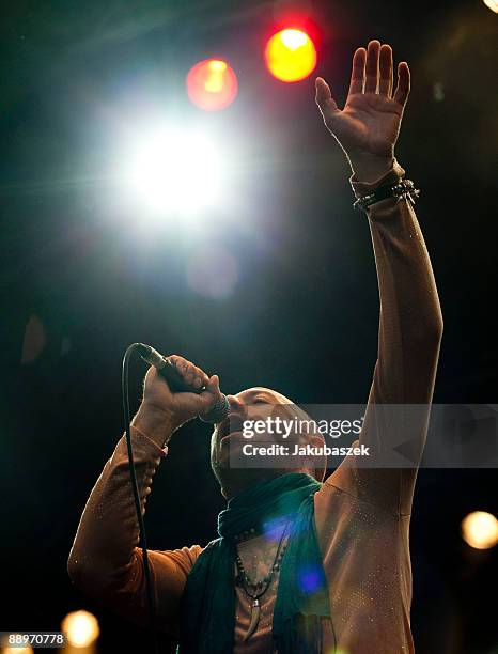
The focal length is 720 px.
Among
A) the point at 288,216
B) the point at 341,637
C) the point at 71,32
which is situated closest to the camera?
the point at 341,637

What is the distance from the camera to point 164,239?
137 inches

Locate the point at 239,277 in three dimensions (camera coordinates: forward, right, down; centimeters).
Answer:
(354, -4, -24)

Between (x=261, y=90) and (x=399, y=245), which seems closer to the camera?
(x=399, y=245)

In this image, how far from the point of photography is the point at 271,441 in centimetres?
195

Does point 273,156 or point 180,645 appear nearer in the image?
point 180,645

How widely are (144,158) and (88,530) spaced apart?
1999 millimetres

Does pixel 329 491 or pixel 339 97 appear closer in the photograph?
pixel 329 491

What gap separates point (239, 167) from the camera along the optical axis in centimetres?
336

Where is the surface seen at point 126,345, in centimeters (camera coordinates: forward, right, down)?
(363, -62, 9)

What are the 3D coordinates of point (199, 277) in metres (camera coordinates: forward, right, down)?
(3.54, -0.24, -0.24)

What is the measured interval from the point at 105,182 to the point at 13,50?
654 millimetres

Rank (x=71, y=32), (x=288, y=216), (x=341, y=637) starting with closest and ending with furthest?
(x=341, y=637)
(x=71, y=32)
(x=288, y=216)

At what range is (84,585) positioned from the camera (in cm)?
170

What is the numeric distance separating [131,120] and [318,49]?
2.84 ft

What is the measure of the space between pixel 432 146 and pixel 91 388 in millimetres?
2011

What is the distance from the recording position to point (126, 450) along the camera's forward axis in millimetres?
1736

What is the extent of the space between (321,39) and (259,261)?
1.05m

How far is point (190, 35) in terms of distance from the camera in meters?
2.99

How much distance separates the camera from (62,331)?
136 inches

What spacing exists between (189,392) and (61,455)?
79.3 inches

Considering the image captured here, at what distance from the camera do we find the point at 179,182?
332cm

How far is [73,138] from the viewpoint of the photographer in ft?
10.2
